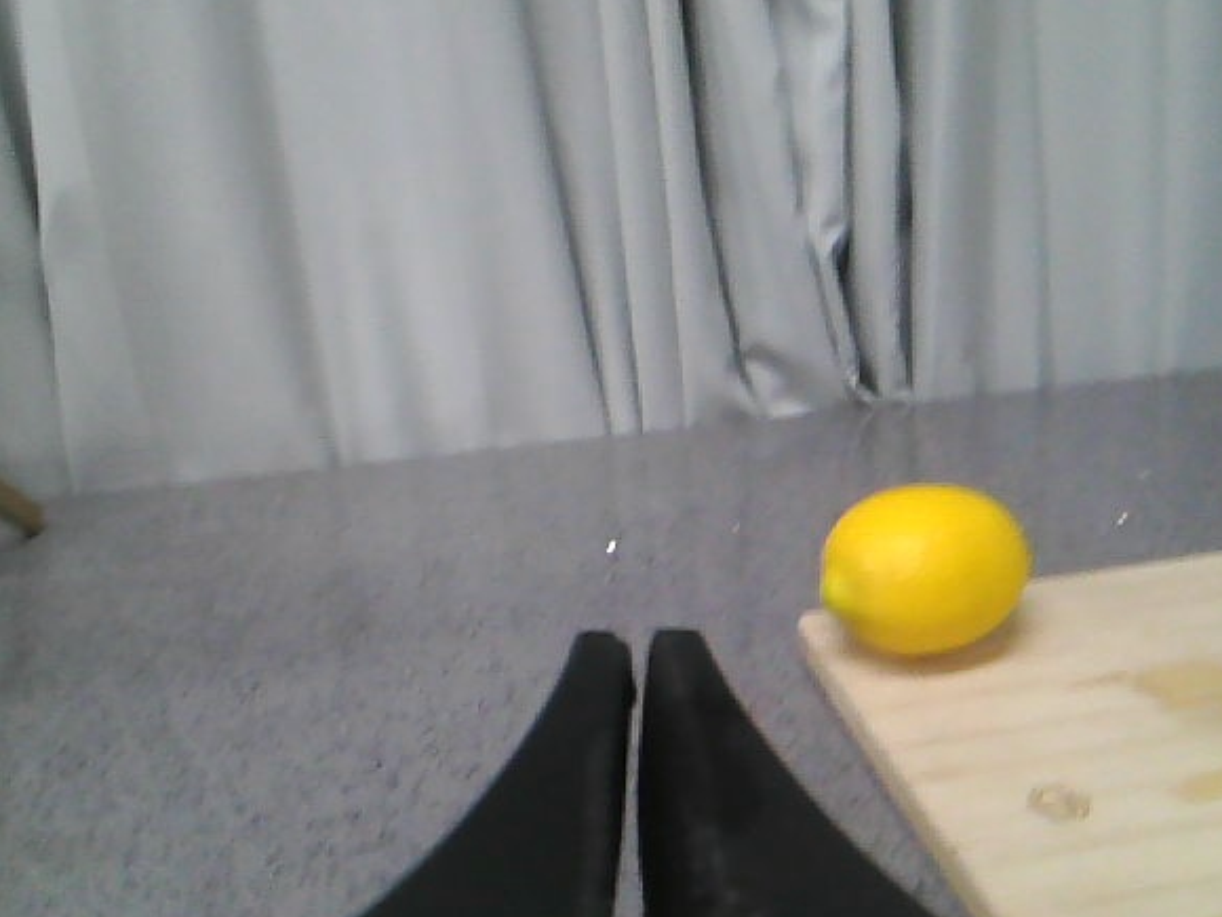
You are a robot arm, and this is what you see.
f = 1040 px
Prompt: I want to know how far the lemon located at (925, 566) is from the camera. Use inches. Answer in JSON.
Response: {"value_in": 14.9}

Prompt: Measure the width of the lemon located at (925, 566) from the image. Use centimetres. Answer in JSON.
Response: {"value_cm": 7.7}

